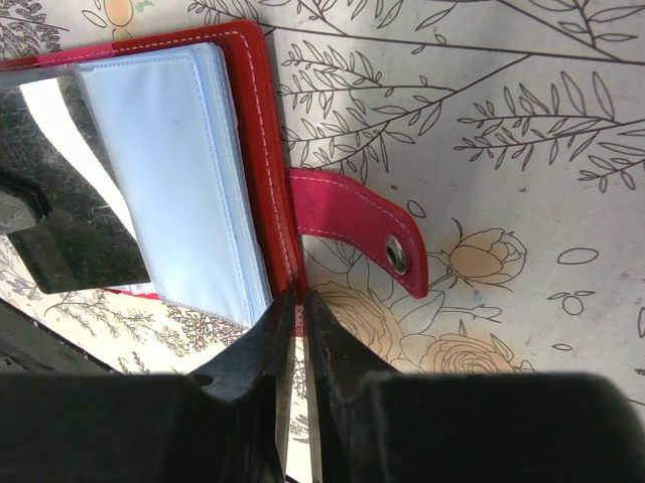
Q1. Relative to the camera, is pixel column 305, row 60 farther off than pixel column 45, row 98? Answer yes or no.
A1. No

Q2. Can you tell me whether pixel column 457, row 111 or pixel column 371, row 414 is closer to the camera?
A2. Pixel column 371, row 414

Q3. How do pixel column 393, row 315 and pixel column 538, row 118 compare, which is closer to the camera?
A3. Pixel column 538, row 118

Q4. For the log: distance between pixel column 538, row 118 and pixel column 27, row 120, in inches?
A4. 6.3 inches

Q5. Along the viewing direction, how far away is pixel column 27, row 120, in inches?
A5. 5.8 inches

